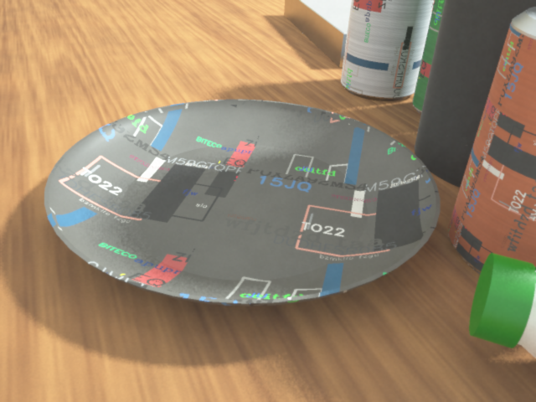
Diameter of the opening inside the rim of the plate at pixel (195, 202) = 19.5 centimetres
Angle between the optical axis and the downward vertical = 57 degrees
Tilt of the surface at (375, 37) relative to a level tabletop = 90 degrees
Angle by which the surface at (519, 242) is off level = 90 degrees
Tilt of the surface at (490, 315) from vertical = 15 degrees
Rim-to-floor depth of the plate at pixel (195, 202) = 1.9 centimetres
